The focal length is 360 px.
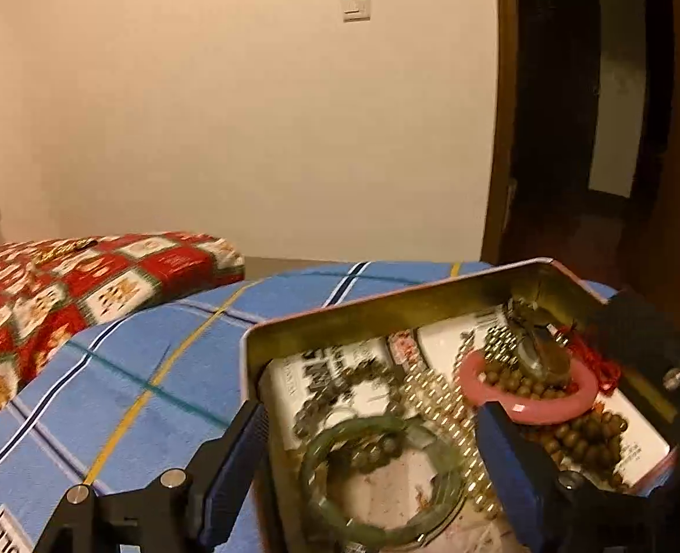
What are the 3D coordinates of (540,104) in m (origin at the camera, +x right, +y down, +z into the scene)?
(1.424, -1.317, 2.125)

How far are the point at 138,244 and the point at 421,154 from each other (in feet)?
3.042

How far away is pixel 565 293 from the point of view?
0.197 metres

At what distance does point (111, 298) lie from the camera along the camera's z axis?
33.7 centimetres

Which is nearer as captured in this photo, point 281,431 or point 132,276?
point 281,431

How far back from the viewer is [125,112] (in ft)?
4.120

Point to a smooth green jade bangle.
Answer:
(383, 484)

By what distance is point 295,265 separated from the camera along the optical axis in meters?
1.464

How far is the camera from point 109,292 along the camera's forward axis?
345 mm

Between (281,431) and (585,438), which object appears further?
(281,431)

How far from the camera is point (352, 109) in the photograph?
1.100m

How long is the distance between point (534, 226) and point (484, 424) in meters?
2.257

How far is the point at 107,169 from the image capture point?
142.2cm

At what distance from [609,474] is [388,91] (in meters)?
1.158

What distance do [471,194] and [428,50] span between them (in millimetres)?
510

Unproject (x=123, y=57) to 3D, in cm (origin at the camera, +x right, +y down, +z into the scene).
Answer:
(-95.4, -97.0, 112.5)

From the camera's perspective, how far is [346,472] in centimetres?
15.1

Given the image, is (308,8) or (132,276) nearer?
(132,276)
